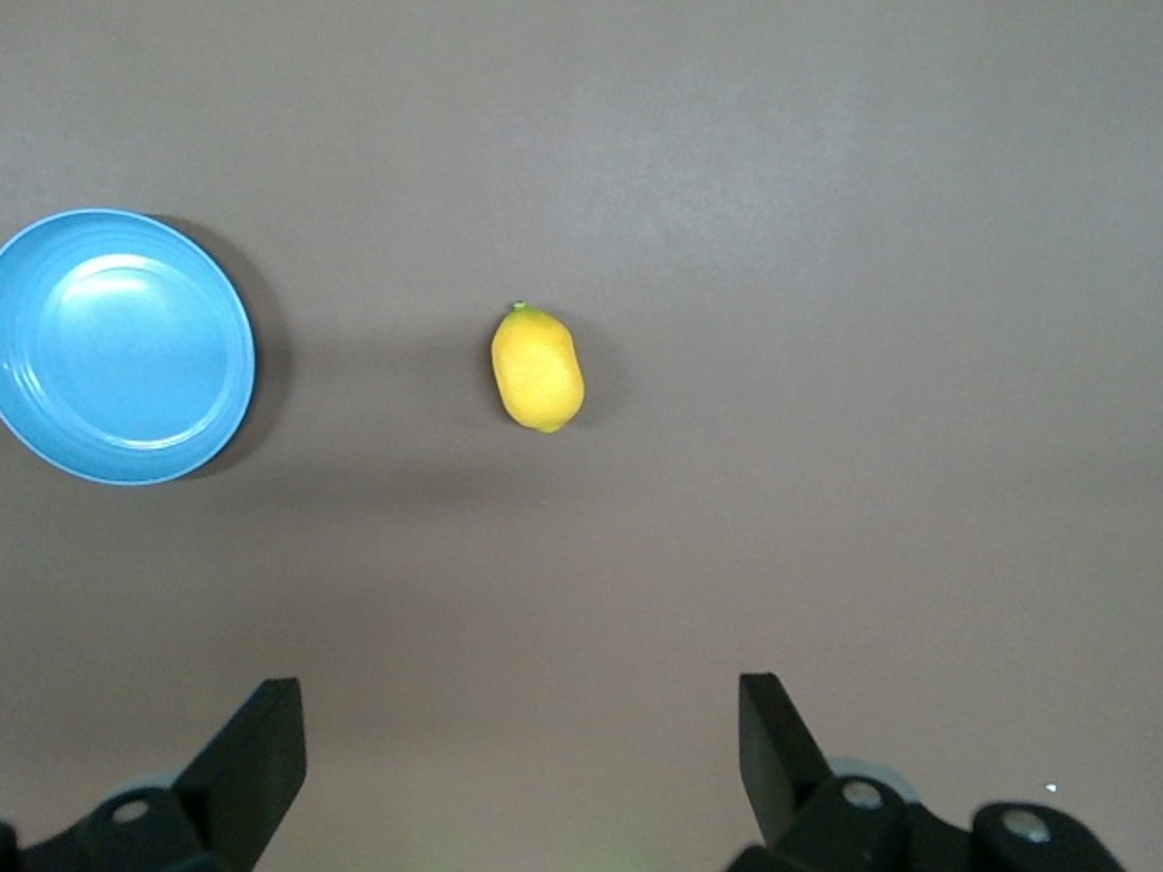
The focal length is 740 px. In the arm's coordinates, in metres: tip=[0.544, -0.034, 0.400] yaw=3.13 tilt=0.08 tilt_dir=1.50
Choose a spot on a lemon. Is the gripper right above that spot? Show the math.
Lemon: at (539, 378)
Going straight down, the gripper lands at: (552, 401)
Gap right in the picture ≈ -0.009 m
Gap up in the picture ≈ 0.017 m
Picture right, in the arm's axes = (cos(yaw), sin(yaw)) = (cos(3.13), sin(3.13)) = (-1.000, 0.012)
Picture up, in the arm's axes = (-sin(yaw), cos(yaw)) = (-0.012, -1.000)
Move = gap right * picture right + gap up * picture up = -0.009 * (-1.000, 0.012) + 0.017 * (-0.012, -1.000) = (0.009, -0.017) m
Target = tip + move = (0.544, -0.034) + (0.009, -0.017) = (0.553, -0.051) m
Distance to move = sqrt(0.009^2 + (-0.017)^2) = 0.019 m
Lined up (within 0.02 m)? 0.019 < 0.02, so yes
